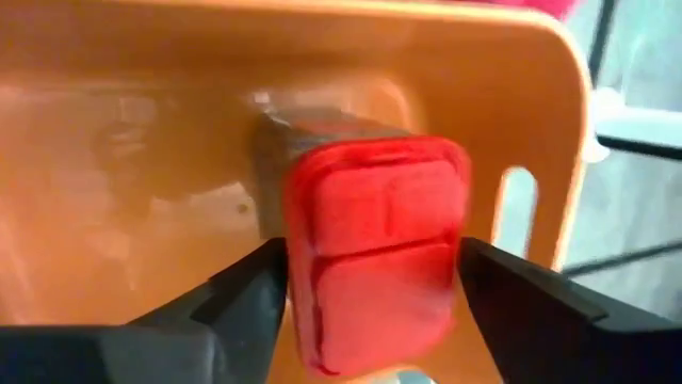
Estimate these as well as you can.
**Please state the horizontal and vertical adjustment that aligns the gripper's axis with the orange plastic bin at 139,127.**
left by 9.1 centimeters, up by 3.3 centimeters

**how much further forward from the fingertips to the orange plastic bin at 139,127**
3.8 centimeters

